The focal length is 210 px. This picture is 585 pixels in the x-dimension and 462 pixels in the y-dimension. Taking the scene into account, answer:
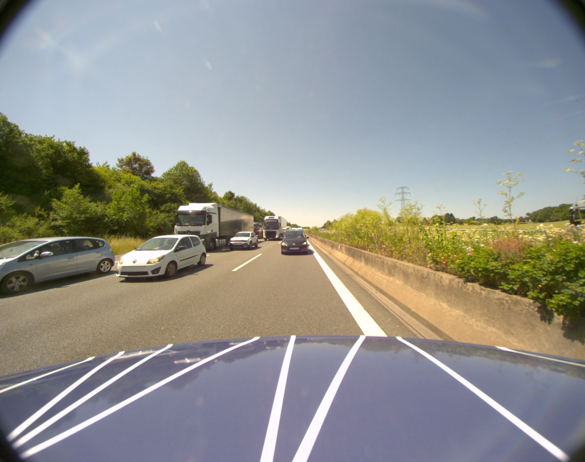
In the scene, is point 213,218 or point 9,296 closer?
point 9,296

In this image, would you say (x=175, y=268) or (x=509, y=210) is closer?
(x=509, y=210)

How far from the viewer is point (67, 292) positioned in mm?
6119

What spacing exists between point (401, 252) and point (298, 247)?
7695 millimetres

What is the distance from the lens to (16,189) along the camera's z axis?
17351 mm

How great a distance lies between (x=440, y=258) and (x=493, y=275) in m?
1.16

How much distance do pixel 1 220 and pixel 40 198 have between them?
5.46 meters

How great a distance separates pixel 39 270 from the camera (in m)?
6.03

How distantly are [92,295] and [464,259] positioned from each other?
344 inches

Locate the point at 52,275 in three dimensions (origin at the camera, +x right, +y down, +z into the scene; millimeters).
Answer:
(-7440, 1311, 6347)

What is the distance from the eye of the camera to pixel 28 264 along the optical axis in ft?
19.2

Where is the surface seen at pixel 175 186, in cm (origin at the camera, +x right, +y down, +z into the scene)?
(-2219, -880, 3867)

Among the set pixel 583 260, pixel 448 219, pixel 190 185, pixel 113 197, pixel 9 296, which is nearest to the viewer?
pixel 583 260

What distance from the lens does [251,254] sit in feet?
48.8

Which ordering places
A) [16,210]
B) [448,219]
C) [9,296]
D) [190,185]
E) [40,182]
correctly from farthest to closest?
[190,185] > [40,182] > [16,210] > [9,296] > [448,219]

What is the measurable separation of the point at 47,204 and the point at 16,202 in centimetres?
203

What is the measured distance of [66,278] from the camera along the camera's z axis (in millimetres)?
6726

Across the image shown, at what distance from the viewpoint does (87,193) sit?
22215 mm

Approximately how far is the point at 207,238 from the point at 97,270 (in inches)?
321

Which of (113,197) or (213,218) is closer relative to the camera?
(213,218)

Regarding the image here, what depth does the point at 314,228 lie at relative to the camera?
1659 inches

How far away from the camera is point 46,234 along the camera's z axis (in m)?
14.3

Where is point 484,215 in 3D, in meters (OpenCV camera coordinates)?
(2.84, -0.27, 3.06)
